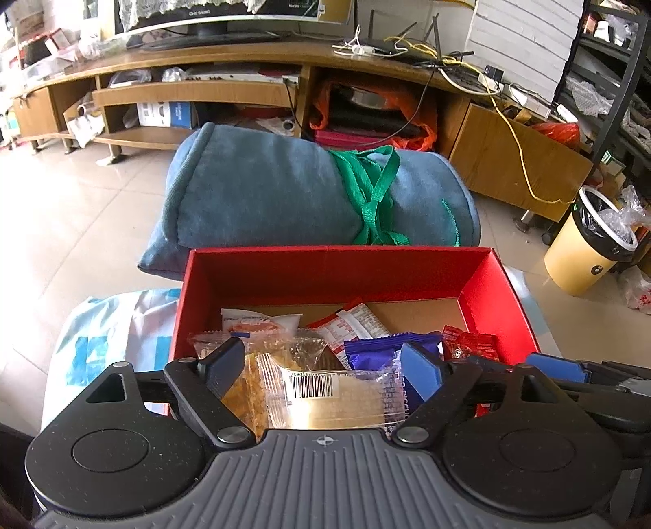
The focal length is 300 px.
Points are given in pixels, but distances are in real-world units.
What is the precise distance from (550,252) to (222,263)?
3.278 ft

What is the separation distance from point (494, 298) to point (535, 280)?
690 mm

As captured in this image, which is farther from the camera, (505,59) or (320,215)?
(505,59)

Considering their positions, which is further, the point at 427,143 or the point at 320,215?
the point at 427,143

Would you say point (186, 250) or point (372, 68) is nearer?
point (186, 250)

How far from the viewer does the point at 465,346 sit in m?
0.23

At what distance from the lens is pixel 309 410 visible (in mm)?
163

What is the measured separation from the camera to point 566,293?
2.475 ft

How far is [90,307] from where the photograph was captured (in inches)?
10.30

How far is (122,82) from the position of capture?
2.116ft

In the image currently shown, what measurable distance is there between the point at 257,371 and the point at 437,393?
0.14 m

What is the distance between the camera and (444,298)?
31.4cm

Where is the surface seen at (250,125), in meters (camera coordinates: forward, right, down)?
(0.860, -0.235, -0.470)

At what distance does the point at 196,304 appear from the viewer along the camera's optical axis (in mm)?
227

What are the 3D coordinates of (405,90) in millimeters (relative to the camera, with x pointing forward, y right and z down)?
(683, 213, -492)

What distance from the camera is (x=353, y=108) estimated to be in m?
0.74

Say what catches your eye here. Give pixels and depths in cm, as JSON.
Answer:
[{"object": "rolled blue blanket", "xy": [285, 192], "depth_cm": 28.5}, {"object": "red box", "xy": [325, 269], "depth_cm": 26.8}, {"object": "barcode", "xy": [325, 390], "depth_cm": 16.9}]

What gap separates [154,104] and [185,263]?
2.780ft
